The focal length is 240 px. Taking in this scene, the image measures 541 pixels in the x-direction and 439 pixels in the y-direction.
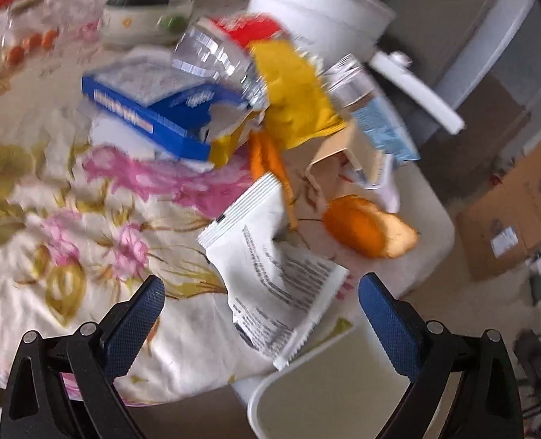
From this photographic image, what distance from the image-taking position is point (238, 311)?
139 mm

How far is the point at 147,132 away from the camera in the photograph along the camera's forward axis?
0.521 ft

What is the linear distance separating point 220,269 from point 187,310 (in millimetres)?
34

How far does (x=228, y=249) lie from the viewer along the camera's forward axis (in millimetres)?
145

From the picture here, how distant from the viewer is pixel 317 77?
0.535 feet

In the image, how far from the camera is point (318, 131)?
19.8cm

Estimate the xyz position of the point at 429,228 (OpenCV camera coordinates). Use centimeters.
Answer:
(20.4, 1.3, 26.3)

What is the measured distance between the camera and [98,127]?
16.5 cm

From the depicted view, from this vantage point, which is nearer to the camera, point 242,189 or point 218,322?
point 218,322

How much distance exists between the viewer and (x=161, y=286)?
0.10 metres

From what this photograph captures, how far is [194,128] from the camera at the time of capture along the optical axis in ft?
0.51

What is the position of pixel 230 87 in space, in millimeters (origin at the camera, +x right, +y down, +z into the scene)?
(-37, -126, 205)

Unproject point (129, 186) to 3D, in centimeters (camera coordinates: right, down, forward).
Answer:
(-11.1, -2.5, 16.6)

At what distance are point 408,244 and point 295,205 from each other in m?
0.10

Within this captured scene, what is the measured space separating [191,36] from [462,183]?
3.233 ft

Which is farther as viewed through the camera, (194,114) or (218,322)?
(194,114)

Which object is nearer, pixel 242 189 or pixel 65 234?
pixel 65 234

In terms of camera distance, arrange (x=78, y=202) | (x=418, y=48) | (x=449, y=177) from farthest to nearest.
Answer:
(x=449, y=177) > (x=418, y=48) > (x=78, y=202)

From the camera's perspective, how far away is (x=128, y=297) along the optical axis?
0.427 feet

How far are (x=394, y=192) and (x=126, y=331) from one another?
21.4cm

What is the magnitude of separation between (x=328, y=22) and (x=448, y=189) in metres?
0.80

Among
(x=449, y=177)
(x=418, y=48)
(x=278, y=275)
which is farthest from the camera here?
(x=449, y=177)

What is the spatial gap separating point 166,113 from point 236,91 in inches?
3.12
